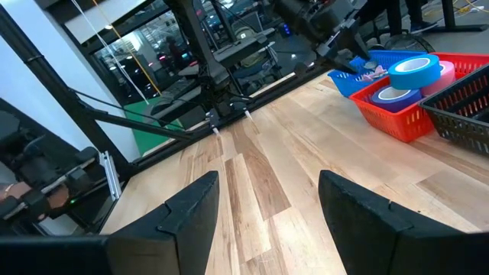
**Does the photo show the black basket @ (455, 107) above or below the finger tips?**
above

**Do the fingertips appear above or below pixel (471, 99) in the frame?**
below

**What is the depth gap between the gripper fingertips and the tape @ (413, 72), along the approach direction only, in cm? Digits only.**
24.4

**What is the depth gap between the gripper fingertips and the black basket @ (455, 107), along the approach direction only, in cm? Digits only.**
19.8

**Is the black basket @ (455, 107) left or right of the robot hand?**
right

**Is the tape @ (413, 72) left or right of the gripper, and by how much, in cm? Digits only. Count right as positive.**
21.1

